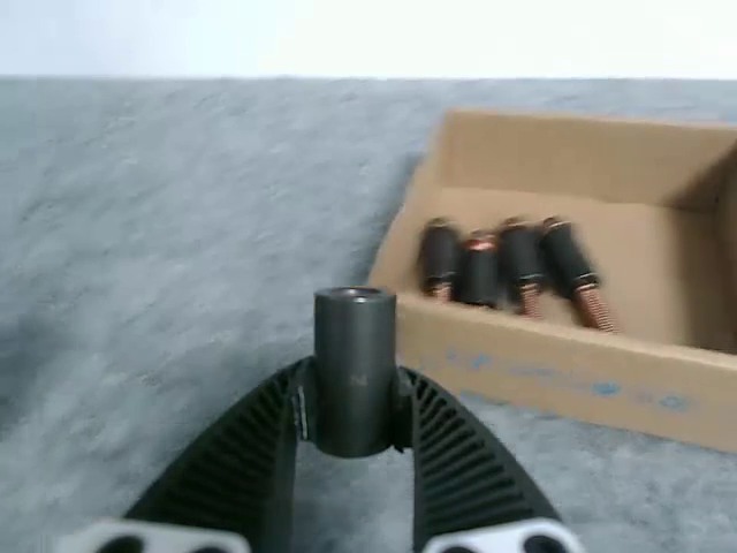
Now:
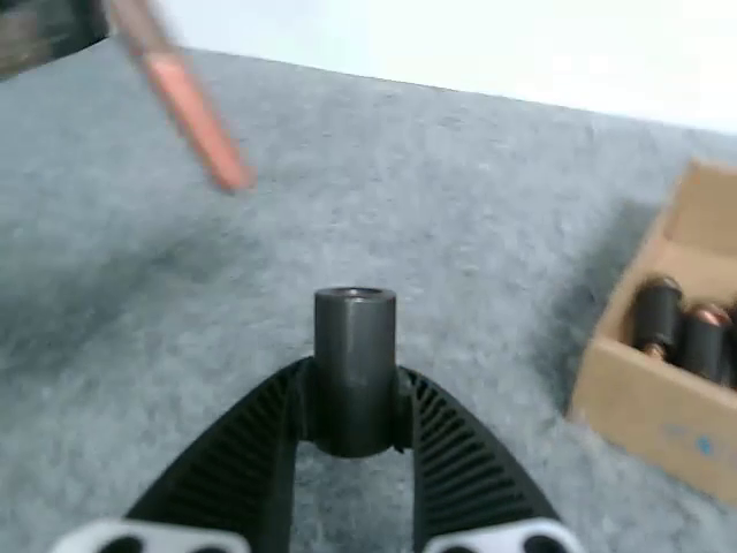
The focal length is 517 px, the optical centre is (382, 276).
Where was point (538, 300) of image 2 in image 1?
[340, 267]
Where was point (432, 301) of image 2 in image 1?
[239, 293]
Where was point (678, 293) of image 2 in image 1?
[458, 231]
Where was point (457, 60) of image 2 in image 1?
[233, 48]
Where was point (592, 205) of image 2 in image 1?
[381, 167]
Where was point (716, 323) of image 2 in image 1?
[491, 249]
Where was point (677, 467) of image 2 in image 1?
[469, 384]
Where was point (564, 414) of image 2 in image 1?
hidden
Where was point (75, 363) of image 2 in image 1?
out of view
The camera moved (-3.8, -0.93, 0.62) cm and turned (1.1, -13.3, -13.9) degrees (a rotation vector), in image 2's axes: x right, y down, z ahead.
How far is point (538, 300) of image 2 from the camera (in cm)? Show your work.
In image 1: (340, 267)
Lens distortion: small
Corrected for the turn = (340, 267) rotated by (-1.1, 13.3, 13.9) degrees = (462, 282)
Shift in x = 462 − 538 = -76 px
Pixels from centre = 462 − 382 = 80 px
Depth = (focal length × move right − pixels from centre × move ahead) ÷ shift = (517 × (-3.8) − 80 × 0.62) ÷ (-76) = (-1964.6 − 49.6) ÷ (-76) = -2014.2 ÷ (-76) = 26.5 cm
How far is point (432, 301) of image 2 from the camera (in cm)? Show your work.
In image 1: (239, 293)
Lens distortion: small
Corrected for the turn = (239, 293) rotated by (-1.1, 13.3, 13.9) degrees = (360, 283)
Shift in x = 360 − 432 = -72 px
Pixels from centre = 360 − 382 = -22 px
Depth = (focal length × move right − pixels from centre × move ahead) ÷ shift = (517 × (-3.8) − (-22) × 0.62) ÷ (-72) = (-1964.6 − (-13.64)) ÷ (-72) = -1950.96 ÷ (-72) = 27.1 cm
